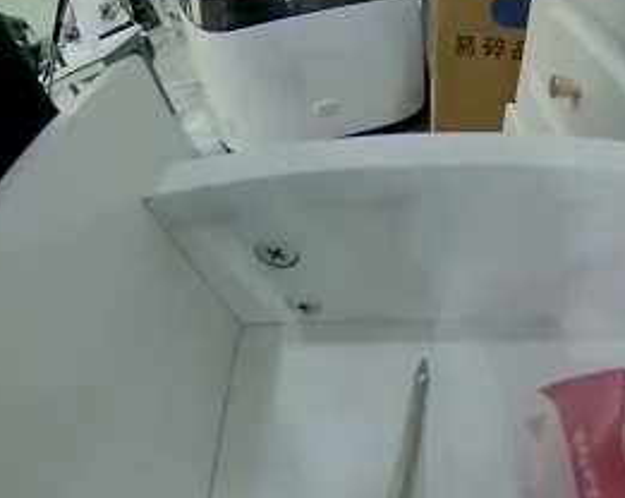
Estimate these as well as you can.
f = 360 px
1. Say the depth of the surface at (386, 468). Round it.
12 centimeters
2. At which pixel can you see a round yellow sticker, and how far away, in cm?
No round yellow sticker in view, so I can't say.
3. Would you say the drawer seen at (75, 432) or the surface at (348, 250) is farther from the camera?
the surface at (348, 250)
